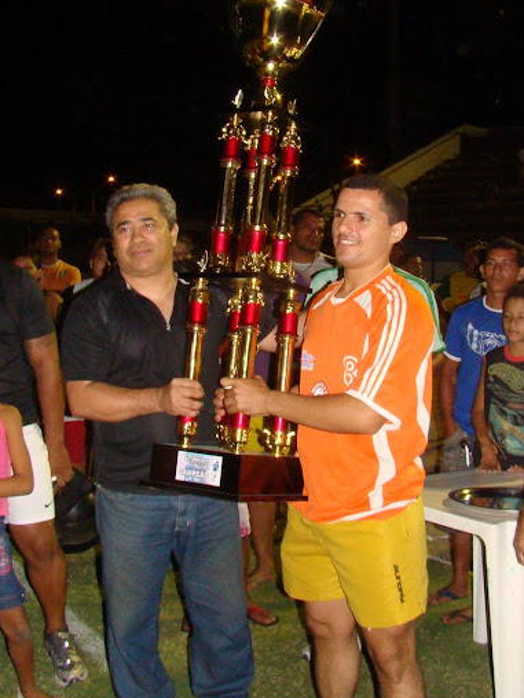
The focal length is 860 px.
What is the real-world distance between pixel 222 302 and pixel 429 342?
3.47 feet

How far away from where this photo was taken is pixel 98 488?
351 cm

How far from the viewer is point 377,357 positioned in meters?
2.82

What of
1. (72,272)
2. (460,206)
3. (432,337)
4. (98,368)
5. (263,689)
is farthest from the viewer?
(460,206)

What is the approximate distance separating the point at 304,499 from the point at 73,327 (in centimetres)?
112

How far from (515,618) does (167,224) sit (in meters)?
2.09

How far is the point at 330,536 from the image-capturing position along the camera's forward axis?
3029 millimetres

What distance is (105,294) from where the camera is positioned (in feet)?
11.3

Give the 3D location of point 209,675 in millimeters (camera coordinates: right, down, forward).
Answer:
(-217, 1364, 3684)

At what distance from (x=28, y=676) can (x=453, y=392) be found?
9.82 feet

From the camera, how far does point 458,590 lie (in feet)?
16.8

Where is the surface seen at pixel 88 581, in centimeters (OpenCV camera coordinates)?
(-109, 146, 553)

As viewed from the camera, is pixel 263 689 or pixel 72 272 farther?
pixel 72 272

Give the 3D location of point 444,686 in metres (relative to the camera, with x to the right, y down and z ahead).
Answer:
(0.87, 1.61, 4.15)

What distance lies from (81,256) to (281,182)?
74.5ft

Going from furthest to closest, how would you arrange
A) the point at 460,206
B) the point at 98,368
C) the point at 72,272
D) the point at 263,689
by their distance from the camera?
the point at 460,206
the point at 72,272
the point at 263,689
the point at 98,368

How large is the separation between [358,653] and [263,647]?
1.43 m

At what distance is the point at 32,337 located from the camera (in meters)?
4.12

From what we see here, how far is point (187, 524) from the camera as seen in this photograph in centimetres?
349

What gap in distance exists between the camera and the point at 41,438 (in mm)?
4197

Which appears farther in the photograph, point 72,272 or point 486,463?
point 72,272

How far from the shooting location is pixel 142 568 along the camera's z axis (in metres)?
3.43

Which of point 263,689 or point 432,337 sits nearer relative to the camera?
point 432,337
